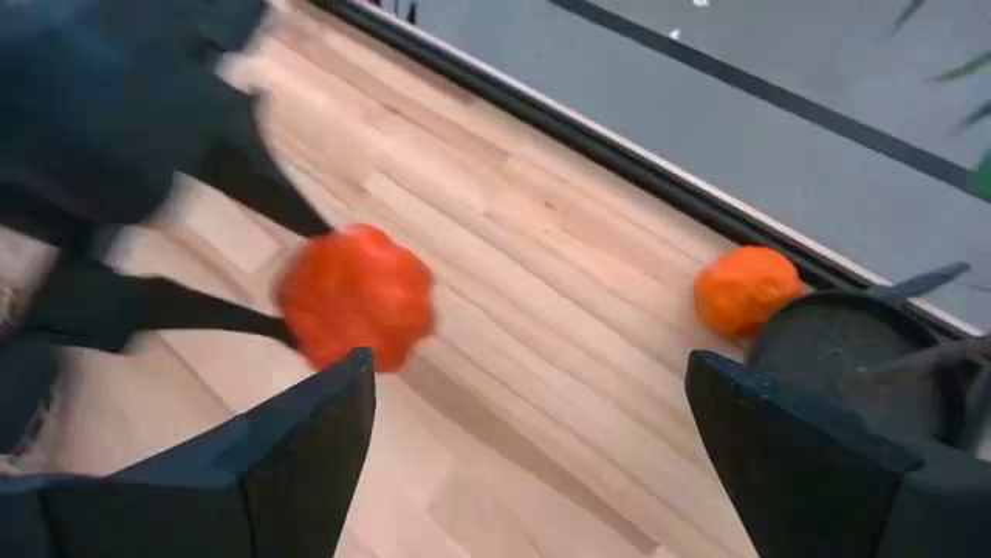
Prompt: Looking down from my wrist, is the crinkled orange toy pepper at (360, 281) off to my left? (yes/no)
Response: yes

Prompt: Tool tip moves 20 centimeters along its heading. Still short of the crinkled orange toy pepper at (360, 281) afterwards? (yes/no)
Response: no

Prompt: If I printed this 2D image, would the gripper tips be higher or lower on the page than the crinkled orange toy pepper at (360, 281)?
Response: lower

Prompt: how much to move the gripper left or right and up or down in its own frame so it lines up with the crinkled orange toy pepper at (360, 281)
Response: left by 7.0 centimeters, down by 2.3 centimeters

